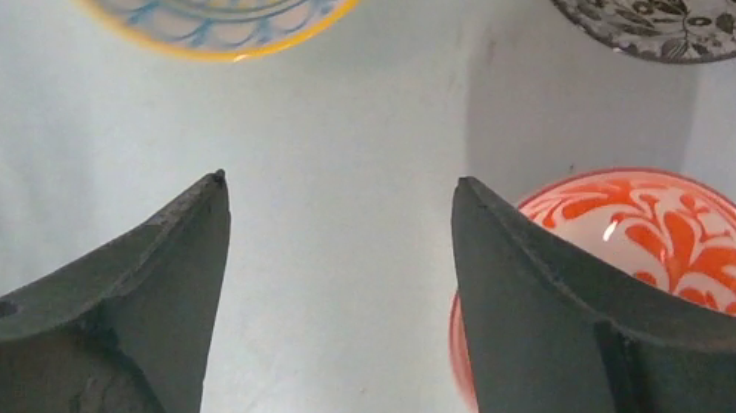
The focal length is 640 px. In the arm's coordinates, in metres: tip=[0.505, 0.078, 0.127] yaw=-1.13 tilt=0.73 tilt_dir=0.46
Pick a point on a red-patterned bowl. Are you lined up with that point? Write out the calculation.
Red-patterned bowl: at (643, 216)
Spot straight below the gripper: (345, 108)
Error right in the image ≈ 0.107 m
Error up in the image ≈ -0.033 m
Image right, in the arm's axes = (cos(yaw), sin(yaw)) = (cos(-1.13), sin(-1.13)) = (0.427, -0.904)
Image up, in the arm's axes = (-sin(yaw), cos(yaw)) = (0.904, 0.427)
Move = error right · image right + error up · image up = 0.107 · (0.427, -0.904) + (-0.033) · (0.904, 0.427) = (0.016, -0.111) m
Target = tip + move = (0.505, 0.078) + (0.016, -0.111) = (0.521, -0.033) m
Length of the move = √(0.016² + (-0.111)²) = 0.112 m
Lined up (within 0.02 m)? 0.112 ≥ 0.02, so no
